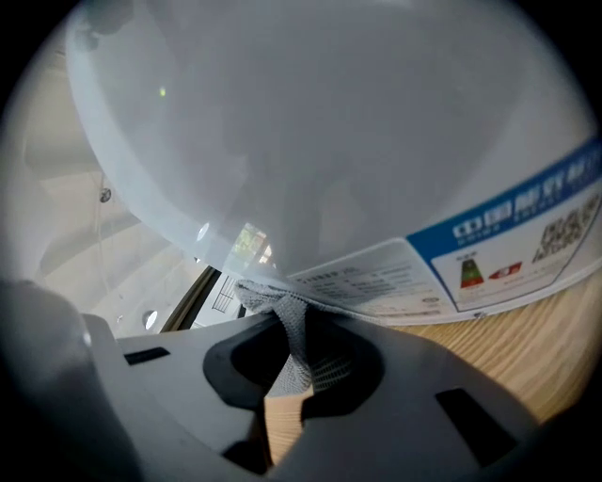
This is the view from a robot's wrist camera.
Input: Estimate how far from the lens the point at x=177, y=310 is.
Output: 379 mm
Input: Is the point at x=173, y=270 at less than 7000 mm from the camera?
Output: yes
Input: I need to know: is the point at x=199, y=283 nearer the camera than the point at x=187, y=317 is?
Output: no
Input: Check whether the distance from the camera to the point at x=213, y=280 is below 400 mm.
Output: no
